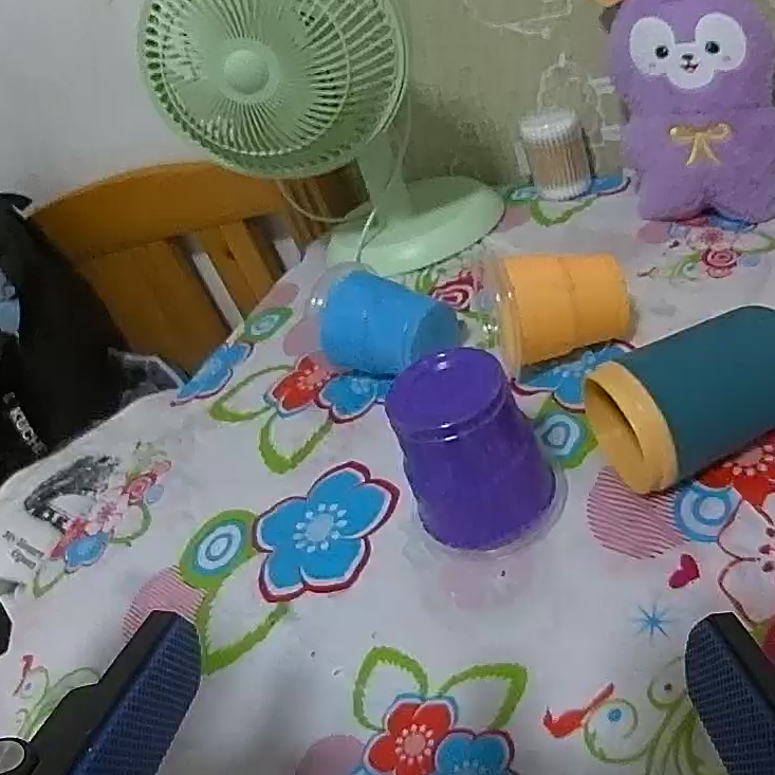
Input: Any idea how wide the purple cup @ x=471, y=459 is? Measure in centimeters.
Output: 6.0 centimeters.
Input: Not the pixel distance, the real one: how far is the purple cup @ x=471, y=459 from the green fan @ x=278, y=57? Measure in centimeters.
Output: 32.3 centimeters.
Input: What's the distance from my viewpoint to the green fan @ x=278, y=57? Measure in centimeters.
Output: 38.6 centimeters.
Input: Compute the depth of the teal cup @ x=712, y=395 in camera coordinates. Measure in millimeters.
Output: 270 millimeters.
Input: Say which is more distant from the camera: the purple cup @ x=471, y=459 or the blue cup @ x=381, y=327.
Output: The blue cup.
